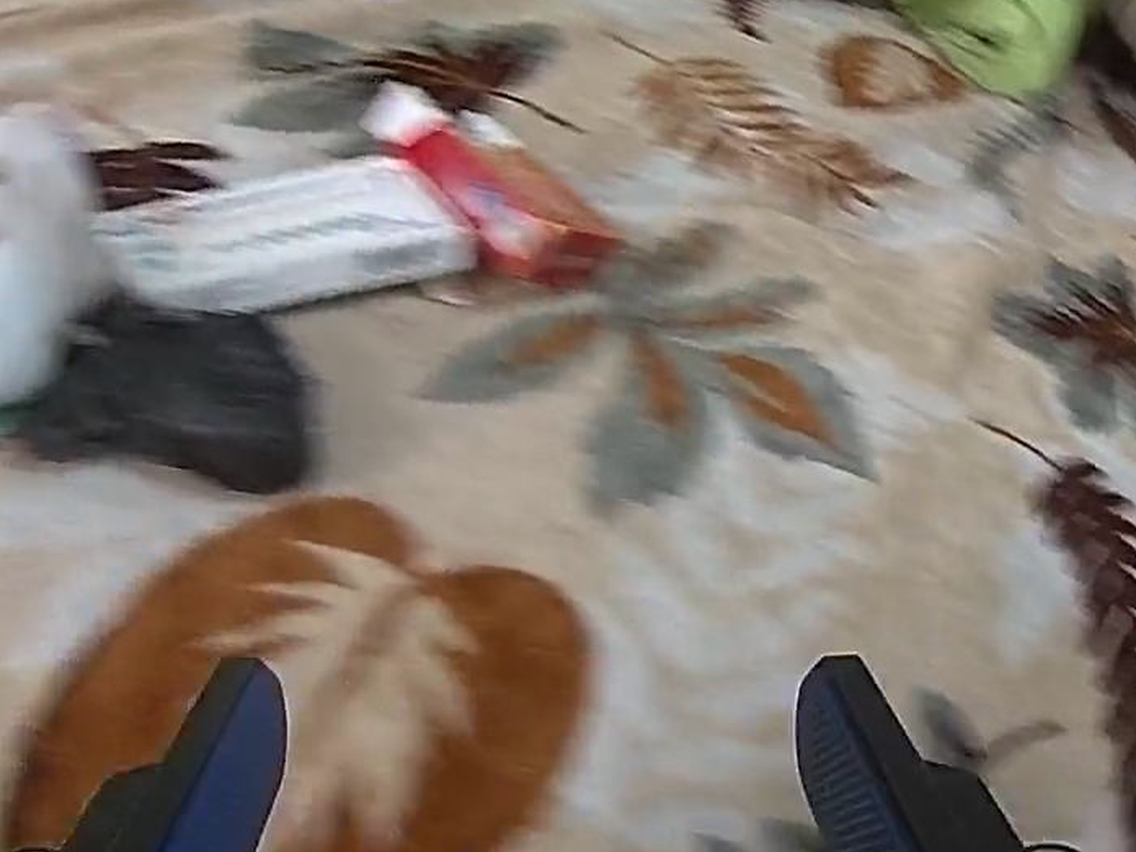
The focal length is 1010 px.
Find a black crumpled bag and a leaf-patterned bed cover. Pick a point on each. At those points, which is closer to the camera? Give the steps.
Black crumpled bag: pixel (190, 397), depth ≈ 23.9 cm
Leaf-patterned bed cover: pixel (712, 568), depth ≈ 28.7 cm
Compare the depths: 23.9 < 28.7
Closer: black crumpled bag
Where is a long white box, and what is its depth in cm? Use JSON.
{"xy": [288, 261], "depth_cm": 29.3}
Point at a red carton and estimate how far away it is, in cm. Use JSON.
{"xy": [508, 201], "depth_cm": 32.3}
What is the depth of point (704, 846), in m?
0.221
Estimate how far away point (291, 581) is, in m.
0.242
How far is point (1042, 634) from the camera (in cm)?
30.0
